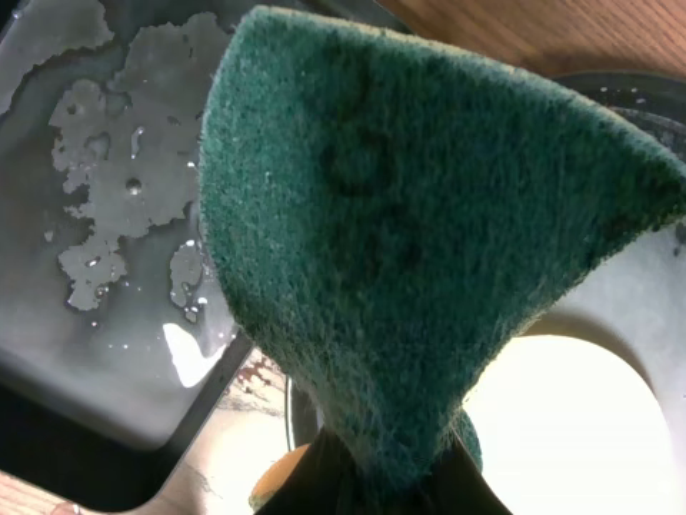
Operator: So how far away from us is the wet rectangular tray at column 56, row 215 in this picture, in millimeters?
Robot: Estimated at 246 mm.
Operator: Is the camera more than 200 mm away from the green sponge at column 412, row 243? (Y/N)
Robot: N
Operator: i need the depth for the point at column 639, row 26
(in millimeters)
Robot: Estimated at 250 mm.
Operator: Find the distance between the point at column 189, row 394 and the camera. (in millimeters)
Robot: Maybe 264 mm.
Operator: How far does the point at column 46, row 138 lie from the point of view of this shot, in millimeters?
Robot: That's 241 mm.
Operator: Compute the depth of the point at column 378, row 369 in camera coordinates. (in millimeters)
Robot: About 67 mm.
